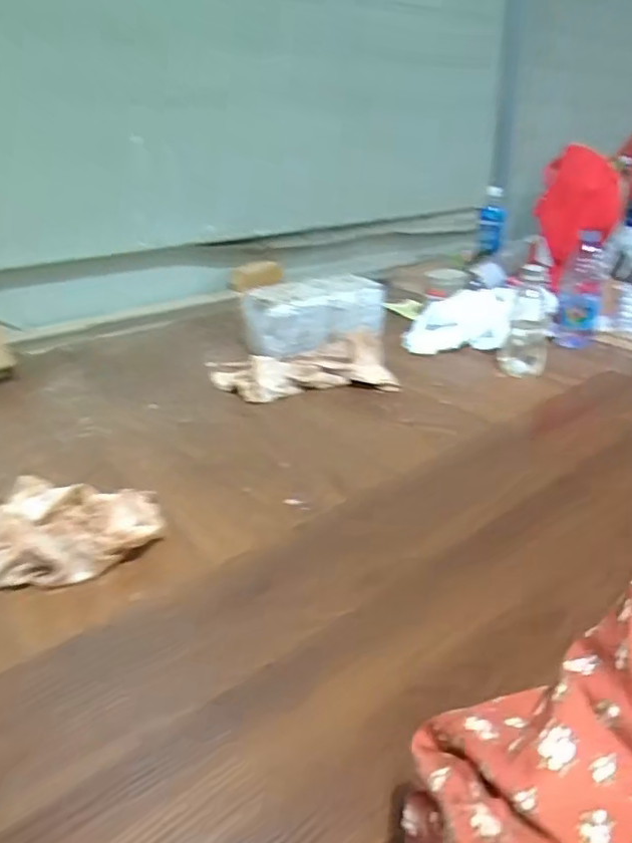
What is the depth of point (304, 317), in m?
0.967
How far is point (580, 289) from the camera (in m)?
0.977
